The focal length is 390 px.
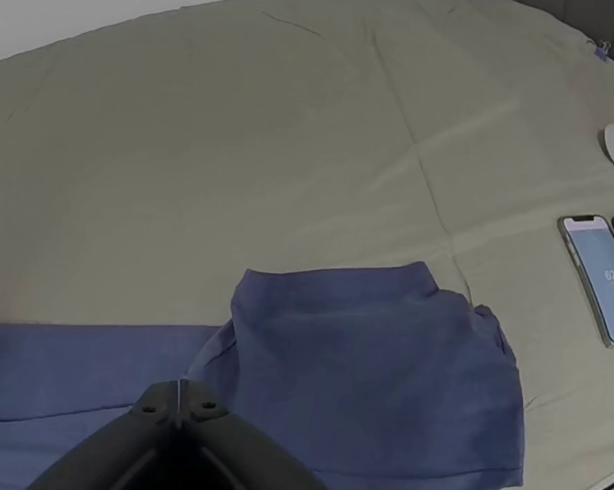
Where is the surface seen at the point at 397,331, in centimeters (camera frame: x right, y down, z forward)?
(6.7, 6.1, 27.9)

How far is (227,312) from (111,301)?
0.344 ft

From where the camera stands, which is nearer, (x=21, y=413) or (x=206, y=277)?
(x=21, y=413)

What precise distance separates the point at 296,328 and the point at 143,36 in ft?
2.545

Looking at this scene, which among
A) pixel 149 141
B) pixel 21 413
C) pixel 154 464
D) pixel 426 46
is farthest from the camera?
pixel 426 46

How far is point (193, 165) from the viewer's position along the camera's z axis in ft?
1.388

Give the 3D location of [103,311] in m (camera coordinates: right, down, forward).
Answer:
(-0.171, 0.060, 0.301)

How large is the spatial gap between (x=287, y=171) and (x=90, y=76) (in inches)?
19.29

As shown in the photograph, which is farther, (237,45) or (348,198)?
(237,45)

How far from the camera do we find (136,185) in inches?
15.86

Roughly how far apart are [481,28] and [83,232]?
0.772 m

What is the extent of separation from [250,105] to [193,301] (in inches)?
11.94

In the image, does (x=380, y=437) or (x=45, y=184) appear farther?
(x=45, y=184)

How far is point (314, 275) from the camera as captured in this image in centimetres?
31.6

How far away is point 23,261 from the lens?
0.328 meters

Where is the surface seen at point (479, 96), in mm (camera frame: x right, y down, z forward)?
(253, -195, 504)

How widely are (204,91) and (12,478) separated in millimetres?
533

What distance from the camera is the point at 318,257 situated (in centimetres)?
34.5

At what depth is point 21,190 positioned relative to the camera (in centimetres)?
39.7

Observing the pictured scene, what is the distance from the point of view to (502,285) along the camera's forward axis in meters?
0.326

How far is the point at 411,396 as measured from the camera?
24.9 cm

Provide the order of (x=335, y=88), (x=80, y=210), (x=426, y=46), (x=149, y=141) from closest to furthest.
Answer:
1. (x=80, y=210)
2. (x=149, y=141)
3. (x=335, y=88)
4. (x=426, y=46)

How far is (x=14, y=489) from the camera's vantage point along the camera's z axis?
0.618 feet
